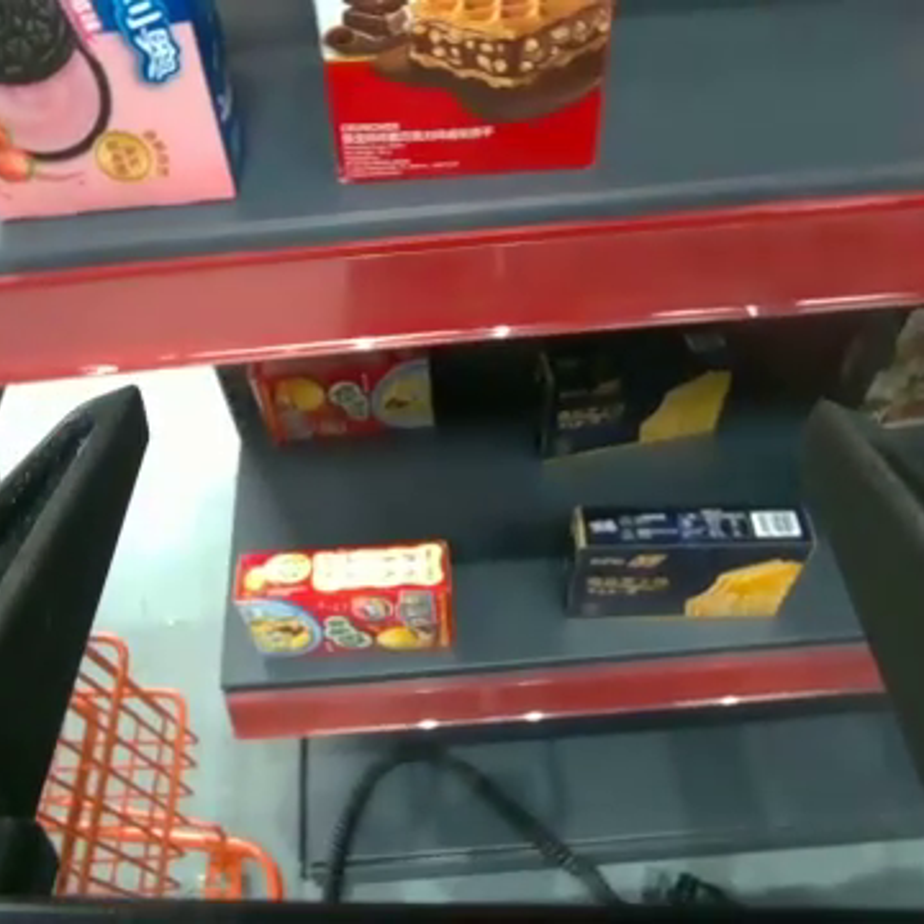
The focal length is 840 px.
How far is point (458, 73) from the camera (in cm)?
28.5
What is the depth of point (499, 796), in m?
1.039
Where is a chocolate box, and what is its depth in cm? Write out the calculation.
Location: (699, 563)
Edges: (576, 562), (804, 562)
Apparent size = 804 - 576 = 228 px
Physical size ≈ 16.6 cm
Distance = focal length · physical size / apparent size = 840 · 16.6 / 228 = 61.2 cm
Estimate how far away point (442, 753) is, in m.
1.083
